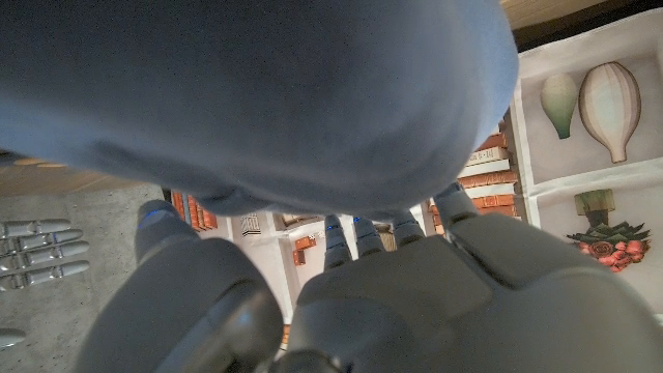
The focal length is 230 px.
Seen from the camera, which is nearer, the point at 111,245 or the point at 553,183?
the point at 553,183

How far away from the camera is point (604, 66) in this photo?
320mm

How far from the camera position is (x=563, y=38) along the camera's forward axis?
1.085 ft

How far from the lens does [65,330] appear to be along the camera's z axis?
2.015 feet

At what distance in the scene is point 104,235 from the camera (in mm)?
720

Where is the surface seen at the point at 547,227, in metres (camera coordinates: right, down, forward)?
(0.334, 0.042, 0.357)

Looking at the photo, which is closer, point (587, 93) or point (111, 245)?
point (587, 93)

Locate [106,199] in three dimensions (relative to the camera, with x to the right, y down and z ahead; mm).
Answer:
(-729, 4, 739)

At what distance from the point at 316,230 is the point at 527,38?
474mm

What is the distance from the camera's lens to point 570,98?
332 millimetres

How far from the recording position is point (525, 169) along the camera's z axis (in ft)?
1.156

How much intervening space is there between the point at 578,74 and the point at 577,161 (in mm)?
113

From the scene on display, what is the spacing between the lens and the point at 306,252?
0.538m

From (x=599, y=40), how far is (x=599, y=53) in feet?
0.049

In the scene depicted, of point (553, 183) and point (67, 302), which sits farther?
point (67, 302)

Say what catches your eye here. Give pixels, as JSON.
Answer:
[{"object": "hoodie", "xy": [260, 94]}]

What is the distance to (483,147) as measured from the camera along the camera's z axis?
37.6 centimetres

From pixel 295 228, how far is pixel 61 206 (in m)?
0.689
